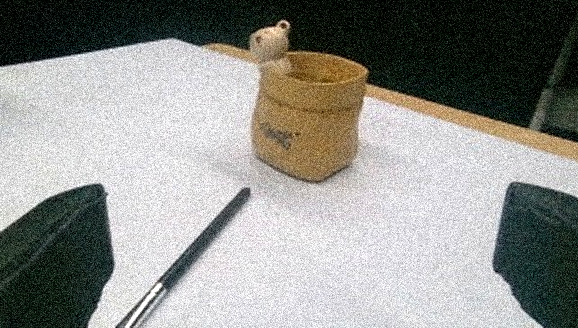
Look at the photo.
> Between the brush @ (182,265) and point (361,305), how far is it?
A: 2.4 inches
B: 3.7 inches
B
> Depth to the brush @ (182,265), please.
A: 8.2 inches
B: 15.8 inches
A
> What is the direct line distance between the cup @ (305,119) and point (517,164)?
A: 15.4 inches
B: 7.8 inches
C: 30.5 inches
B
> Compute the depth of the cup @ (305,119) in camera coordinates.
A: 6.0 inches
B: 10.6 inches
B
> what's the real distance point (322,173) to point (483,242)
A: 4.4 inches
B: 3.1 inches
A
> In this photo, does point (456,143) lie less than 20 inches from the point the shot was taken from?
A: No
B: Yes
B
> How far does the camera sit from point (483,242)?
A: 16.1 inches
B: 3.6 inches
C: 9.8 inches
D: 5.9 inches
C
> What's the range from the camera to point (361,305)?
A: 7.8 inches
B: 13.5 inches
A
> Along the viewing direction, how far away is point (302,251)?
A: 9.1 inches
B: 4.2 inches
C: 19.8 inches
A
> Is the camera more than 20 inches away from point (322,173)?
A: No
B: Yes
A
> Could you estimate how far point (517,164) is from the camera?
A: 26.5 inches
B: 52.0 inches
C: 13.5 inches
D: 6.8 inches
C
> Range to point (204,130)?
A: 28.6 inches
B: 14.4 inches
B
